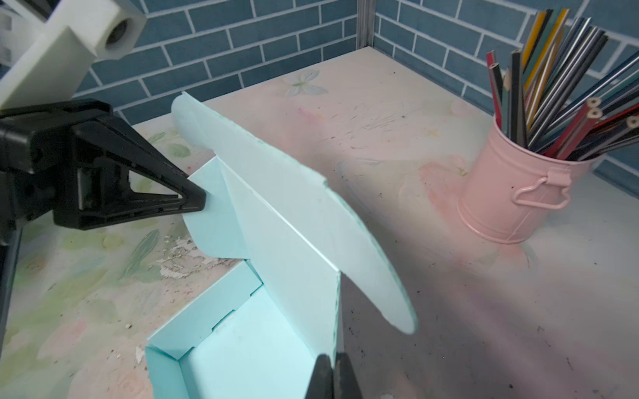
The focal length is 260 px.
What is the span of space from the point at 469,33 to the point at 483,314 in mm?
468

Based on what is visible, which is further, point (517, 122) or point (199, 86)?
point (199, 86)

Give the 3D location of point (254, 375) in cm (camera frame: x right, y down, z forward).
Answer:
(-5.8, 14.8, 22.7)

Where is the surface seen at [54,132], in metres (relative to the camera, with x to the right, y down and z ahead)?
(-0.144, -0.034, 0.152)

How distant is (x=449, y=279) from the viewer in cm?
27.7

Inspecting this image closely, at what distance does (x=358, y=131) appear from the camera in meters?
0.460

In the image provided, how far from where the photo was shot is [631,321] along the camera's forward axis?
9.27 inches

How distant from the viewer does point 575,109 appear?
25.5cm

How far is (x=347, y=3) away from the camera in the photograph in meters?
0.665

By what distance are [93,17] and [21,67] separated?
0.045 metres

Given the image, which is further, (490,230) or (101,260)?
(101,260)

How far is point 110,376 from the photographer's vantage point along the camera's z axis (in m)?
0.243

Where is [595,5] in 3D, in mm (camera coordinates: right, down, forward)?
(347, -229, 334)

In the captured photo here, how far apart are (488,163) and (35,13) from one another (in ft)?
1.131

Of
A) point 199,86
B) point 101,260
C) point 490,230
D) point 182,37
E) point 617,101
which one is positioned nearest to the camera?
point 617,101

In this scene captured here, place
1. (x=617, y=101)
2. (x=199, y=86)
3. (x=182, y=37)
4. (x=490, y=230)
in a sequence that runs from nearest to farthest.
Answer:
(x=617, y=101) < (x=490, y=230) < (x=182, y=37) < (x=199, y=86)

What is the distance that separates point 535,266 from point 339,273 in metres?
0.280

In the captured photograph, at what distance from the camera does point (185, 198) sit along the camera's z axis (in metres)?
0.200

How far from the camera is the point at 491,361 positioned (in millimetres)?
224

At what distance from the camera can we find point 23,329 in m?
0.281

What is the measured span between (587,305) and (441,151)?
0.818 ft

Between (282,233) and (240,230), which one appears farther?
(240,230)

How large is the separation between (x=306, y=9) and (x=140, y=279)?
24.06 inches
